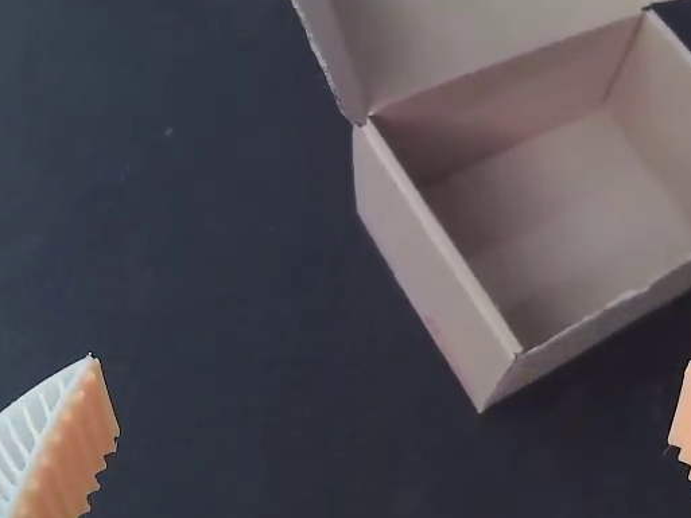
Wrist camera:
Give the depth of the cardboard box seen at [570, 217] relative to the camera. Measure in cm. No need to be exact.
39 centimetres.
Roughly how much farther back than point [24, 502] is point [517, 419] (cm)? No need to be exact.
25 centimetres.
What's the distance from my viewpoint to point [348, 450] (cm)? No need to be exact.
34 centimetres.
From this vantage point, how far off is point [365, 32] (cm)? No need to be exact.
30 centimetres.
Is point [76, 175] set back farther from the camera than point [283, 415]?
Yep.
